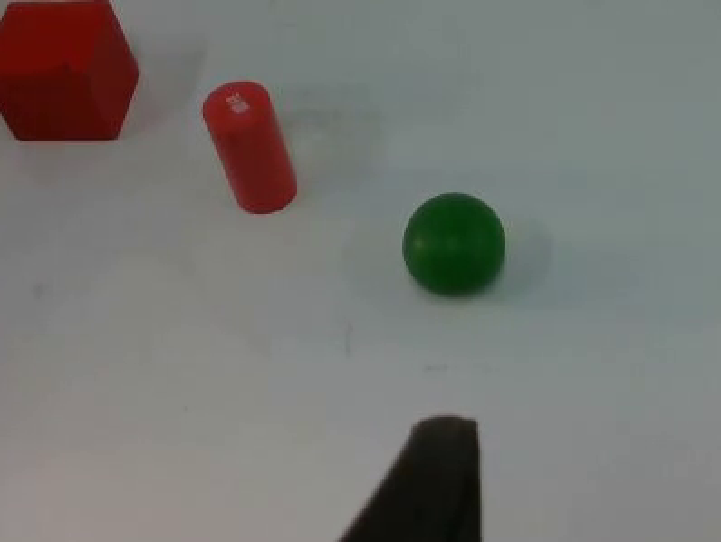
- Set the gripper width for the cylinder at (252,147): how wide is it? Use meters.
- 0.029 m.
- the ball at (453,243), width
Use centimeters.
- 4.3 cm.
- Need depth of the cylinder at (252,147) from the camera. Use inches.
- 18.8 in.
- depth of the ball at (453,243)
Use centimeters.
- 45.5 cm.
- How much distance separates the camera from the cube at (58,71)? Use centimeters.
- 50.8 cm.
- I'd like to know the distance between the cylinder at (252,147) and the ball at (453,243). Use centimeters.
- 9.9 cm.
